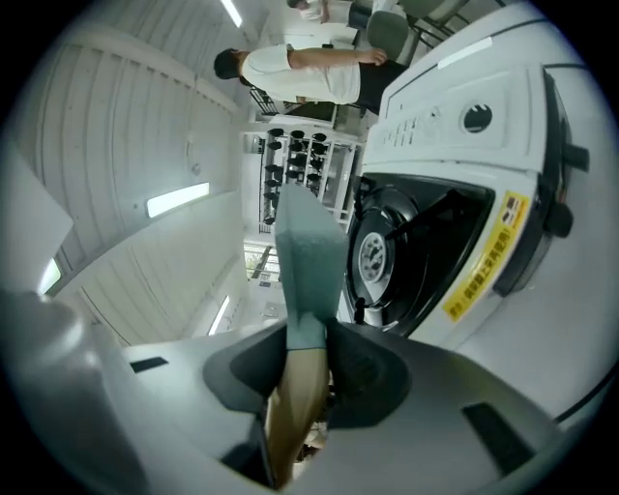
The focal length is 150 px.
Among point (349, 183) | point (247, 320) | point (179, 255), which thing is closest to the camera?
point (179, 255)

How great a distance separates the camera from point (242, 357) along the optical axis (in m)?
0.063

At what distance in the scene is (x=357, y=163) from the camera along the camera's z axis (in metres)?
2.772

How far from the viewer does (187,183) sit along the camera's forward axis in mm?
1872

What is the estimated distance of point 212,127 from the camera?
2031mm

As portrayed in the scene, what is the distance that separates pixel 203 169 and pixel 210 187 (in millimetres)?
407

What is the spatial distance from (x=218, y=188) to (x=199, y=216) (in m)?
0.908

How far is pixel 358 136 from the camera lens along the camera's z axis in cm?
284.5

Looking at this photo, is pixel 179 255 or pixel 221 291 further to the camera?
pixel 221 291

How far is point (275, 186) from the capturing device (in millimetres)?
2888

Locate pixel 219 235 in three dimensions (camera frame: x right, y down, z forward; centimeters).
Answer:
(-218.4, -27.4, 311.2)

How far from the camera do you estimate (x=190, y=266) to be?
219.1cm

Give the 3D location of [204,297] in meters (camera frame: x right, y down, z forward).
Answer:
(-2.330, 1.102, 2.675)

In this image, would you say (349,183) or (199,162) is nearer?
(199,162)

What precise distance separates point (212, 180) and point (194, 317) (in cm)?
283.0

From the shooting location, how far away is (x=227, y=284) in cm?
344.6

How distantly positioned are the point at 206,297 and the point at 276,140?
370.1 cm
